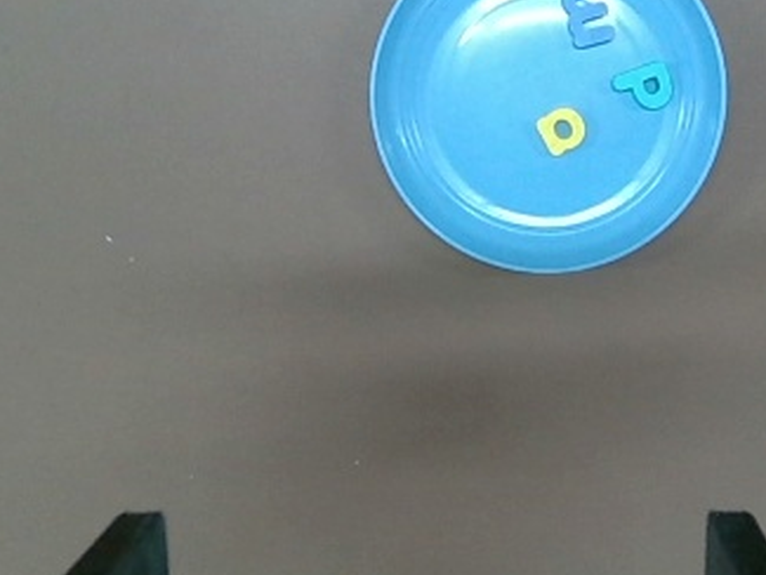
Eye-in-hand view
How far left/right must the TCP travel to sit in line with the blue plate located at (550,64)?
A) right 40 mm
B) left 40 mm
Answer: A) right 40 mm
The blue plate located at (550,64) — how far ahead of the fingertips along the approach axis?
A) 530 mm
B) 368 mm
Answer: B) 368 mm
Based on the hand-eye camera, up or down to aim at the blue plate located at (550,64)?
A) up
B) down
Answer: A) up
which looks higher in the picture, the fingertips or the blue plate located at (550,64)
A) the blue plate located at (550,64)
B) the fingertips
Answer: A) the blue plate located at (550,64)
